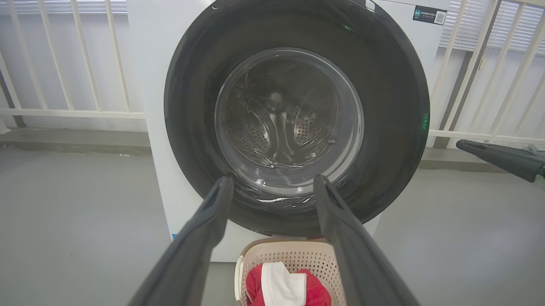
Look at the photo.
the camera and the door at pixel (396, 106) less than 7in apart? No.
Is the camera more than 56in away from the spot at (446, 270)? No.
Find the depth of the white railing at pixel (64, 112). 54.7in.
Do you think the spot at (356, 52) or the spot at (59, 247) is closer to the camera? The spot at (356, 52).
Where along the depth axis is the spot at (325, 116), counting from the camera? 19.2in.
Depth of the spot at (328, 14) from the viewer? 13.9in.
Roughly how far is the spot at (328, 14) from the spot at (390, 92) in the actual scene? 7.1in.
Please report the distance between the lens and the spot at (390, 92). 15.3in.
